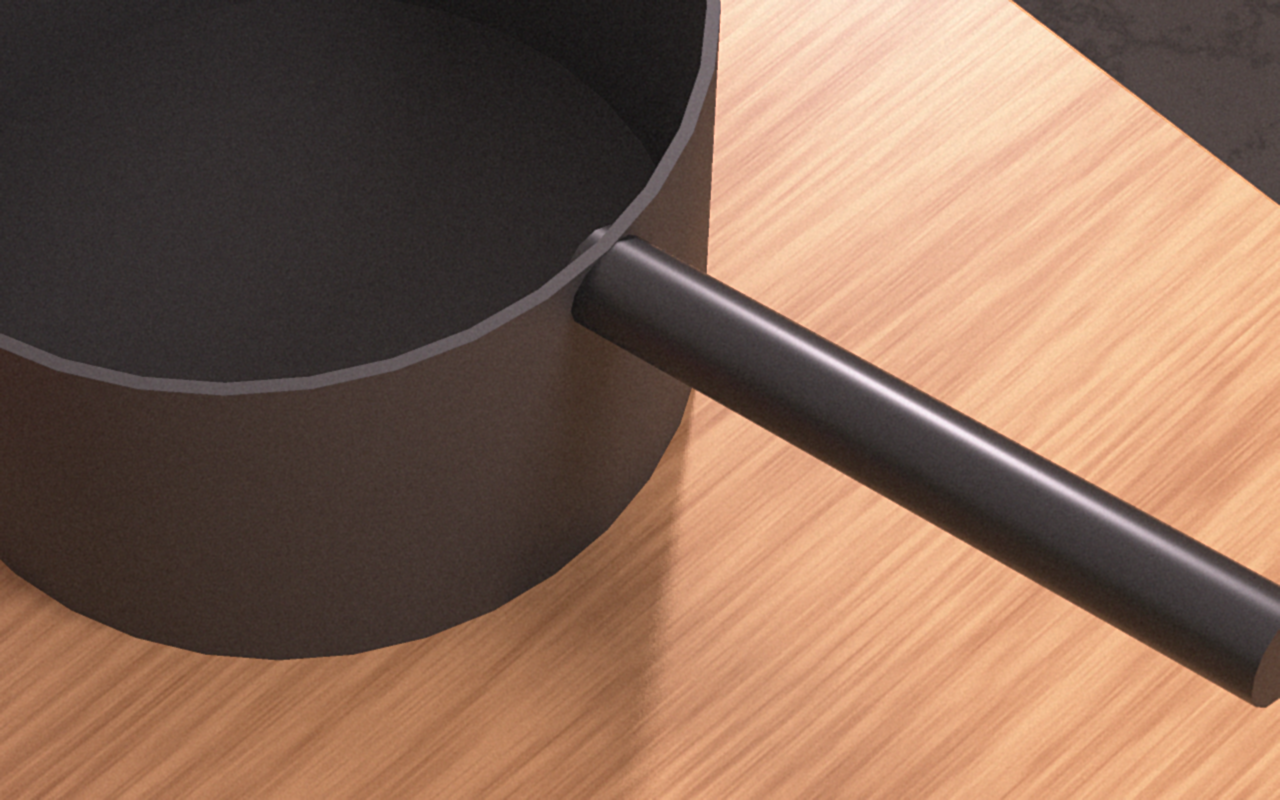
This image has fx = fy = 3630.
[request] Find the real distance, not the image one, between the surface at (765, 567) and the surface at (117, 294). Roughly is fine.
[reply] 17 centimetres.
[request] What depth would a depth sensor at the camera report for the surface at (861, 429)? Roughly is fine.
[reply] 71 centimetres.
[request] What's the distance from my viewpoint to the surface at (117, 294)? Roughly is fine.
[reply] 87 centimetres.
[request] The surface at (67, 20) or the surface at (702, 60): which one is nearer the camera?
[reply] The surface at (702, 60).
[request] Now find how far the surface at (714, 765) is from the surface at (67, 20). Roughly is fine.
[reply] 25 centimetres.
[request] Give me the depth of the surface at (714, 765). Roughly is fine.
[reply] 81 centimetres.
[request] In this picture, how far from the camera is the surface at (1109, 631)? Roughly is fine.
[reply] 83 centimetres.
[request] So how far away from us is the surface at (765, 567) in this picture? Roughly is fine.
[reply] 84 centimetres.
